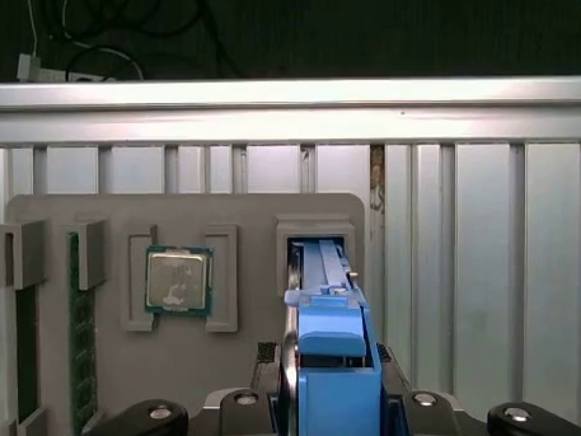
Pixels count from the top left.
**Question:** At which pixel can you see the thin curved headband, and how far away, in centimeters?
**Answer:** not in view

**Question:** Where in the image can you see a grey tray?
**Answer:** <251, 214>

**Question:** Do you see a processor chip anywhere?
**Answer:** yes

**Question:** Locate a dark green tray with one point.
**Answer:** dark green tray not found

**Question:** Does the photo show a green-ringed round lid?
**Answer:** no

